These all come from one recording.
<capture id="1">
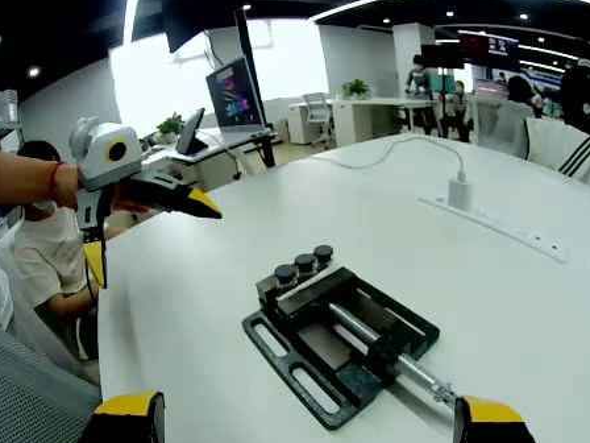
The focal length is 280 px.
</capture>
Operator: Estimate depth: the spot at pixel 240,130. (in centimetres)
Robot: 92.6 centimetres.
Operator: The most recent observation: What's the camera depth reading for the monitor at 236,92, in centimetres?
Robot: 83.8 centimetres.
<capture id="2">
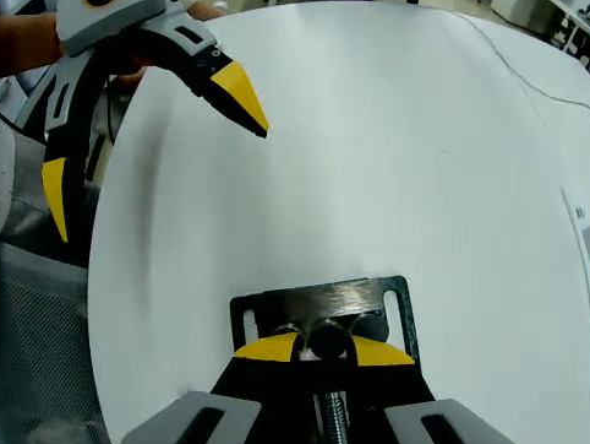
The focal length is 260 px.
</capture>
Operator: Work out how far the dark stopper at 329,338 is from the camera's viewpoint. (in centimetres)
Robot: 11.6 centimetres.
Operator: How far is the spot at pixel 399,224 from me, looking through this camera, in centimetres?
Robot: 20.9 centimetres.
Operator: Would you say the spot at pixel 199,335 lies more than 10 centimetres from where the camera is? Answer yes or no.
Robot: Yes.
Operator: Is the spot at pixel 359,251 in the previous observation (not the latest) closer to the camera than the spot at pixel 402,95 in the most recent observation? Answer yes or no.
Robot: No.
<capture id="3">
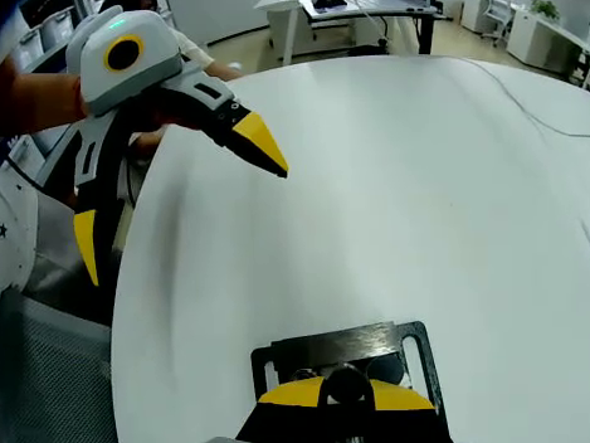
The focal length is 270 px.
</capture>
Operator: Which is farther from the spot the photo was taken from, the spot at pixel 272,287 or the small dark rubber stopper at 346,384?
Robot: The spot at pixel 272,287.
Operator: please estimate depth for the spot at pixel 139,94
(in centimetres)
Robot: 16.5 centimetres.
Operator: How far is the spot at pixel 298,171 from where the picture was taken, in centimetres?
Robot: 29.7 centimetres.
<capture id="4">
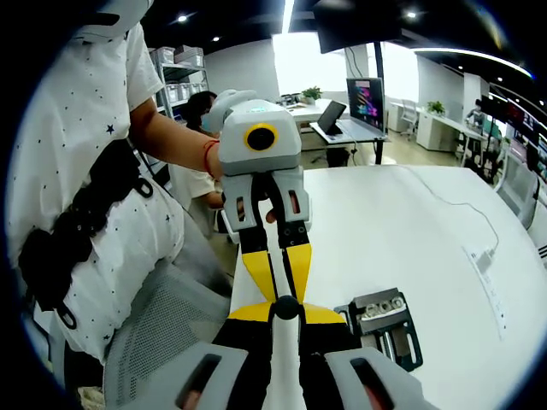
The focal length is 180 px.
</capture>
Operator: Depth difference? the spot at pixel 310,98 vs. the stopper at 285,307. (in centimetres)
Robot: 244.0 centimetres.
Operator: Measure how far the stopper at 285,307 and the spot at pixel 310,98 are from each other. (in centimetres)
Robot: 321.8 centimetres.
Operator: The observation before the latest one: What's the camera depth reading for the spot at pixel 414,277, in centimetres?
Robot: 20.4 centimetres.
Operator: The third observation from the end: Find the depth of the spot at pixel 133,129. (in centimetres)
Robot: 28.9 centimetres.
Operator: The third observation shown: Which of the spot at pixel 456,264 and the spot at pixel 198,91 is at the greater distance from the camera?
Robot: The spot at pixel 456,264.
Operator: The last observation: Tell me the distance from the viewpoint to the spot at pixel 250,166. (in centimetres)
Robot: 16.7 centimetres.
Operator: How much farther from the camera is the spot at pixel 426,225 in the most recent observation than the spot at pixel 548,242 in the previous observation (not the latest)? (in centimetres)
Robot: 18.4 centimetres.
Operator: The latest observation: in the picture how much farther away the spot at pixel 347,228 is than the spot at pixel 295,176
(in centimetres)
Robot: 23.1 centimetres.
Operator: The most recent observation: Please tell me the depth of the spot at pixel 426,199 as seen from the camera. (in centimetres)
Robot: 44.5 centimetres.
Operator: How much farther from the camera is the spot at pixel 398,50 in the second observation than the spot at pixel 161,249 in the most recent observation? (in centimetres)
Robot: 7.4 centimetres.
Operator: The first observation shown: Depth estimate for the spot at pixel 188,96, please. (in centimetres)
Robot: 387.4 centimetres.
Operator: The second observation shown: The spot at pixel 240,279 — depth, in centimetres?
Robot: 20.7 centimetres.
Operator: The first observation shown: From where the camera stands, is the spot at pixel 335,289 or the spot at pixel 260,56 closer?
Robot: The spot at pixel 335,289.
